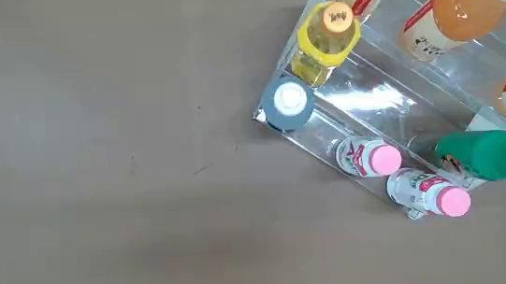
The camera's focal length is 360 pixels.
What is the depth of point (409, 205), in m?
0.584
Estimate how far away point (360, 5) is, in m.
0.398
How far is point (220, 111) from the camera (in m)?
0.653
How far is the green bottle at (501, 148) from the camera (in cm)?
45.2
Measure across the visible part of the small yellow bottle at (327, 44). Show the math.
Physical span ≈ 5.7 cm
Edge pixels: (302, 26), (345, 57)
Apparent span = √((345 - 302)² + (57 - 26)²) = 53 px
